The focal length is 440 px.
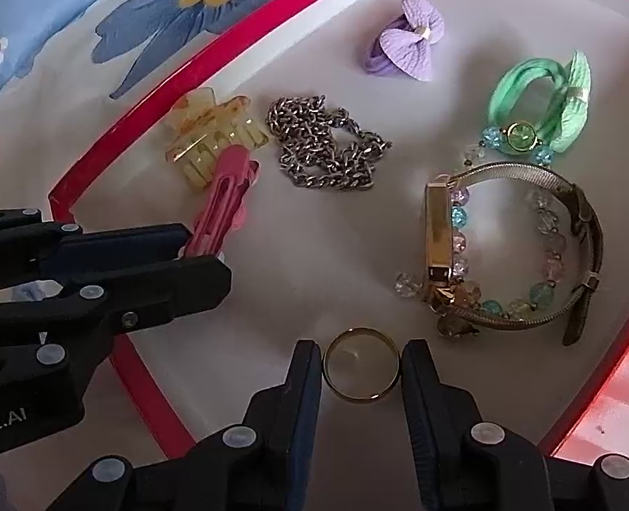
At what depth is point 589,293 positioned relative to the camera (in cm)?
10.8

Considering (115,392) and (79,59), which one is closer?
(115,392)

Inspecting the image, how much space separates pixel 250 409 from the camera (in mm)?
95

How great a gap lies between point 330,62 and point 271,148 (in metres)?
0.06

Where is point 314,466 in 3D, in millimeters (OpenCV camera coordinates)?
(-1, 64, 121)

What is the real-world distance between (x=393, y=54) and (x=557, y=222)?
0.10 m

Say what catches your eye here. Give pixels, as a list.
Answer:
- gold ring [363, 397]
- silver chain [327, 152]
- green hair tie [543, 103]
- purple bow tie [409, 46]

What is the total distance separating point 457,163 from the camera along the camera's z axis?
0.507 feet

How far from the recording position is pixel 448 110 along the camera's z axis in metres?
0.17

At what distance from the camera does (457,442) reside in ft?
0.26

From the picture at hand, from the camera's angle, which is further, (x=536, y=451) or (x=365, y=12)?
(x=365, y=12)

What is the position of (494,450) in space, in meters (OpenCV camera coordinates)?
(0.033, 0.037, 0.071)

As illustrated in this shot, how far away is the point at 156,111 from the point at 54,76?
275 mm

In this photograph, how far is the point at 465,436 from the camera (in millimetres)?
77

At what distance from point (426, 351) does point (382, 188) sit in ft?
0.23

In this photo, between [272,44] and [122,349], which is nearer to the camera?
[122,349]

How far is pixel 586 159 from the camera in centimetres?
13.7

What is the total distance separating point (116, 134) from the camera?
0.19 m
